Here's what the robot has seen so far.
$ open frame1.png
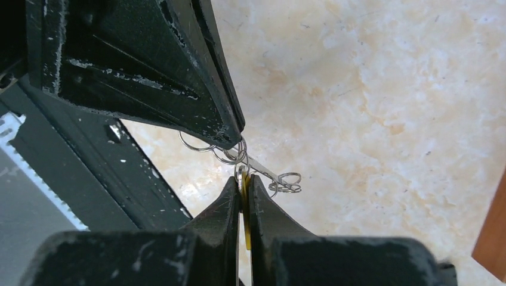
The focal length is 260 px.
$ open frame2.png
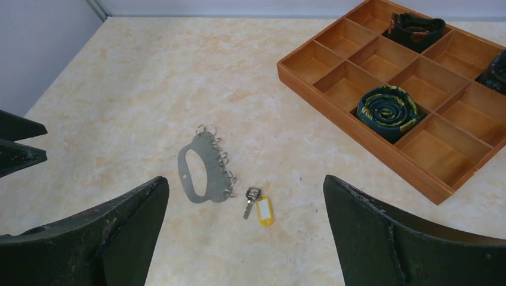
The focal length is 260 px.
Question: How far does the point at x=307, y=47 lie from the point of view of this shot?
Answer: about 505 mm

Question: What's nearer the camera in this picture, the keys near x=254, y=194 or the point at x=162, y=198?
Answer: the point at x=162, y=198

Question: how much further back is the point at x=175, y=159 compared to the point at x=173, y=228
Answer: about 68 mm

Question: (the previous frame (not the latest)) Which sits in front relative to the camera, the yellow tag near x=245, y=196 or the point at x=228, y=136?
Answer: the yellow tag near x=245, y=196

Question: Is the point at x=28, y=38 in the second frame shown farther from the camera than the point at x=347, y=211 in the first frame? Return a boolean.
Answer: true

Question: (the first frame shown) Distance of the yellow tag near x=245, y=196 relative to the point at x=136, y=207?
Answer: about 263 mm

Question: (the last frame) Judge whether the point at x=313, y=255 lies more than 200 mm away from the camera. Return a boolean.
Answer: true

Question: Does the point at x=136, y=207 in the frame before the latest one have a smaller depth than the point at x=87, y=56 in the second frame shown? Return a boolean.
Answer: true

